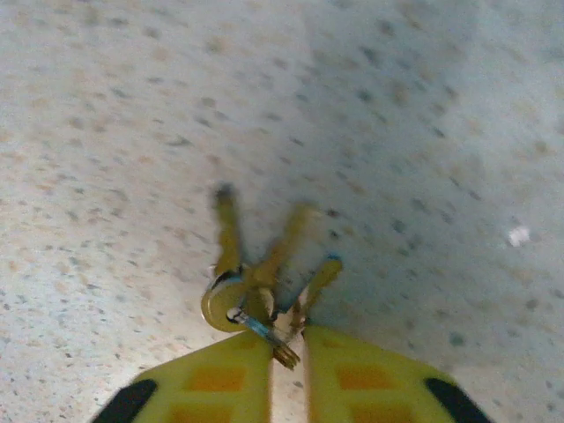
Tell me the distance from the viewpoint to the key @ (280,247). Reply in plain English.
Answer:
From where the picture was taken, the key @ (280,247) is about 8.3 centimetres away.
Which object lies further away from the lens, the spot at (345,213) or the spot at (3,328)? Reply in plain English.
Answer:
In terms of distance to the camera, between the spot at (345,213) and the spot at (3,328) the larger belongs to the spot at (3,328).
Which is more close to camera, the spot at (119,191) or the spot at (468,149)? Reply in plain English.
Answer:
Out of the spot at (119,191) and the spot at (468,149), closest to the camera is the spot at (468,149).
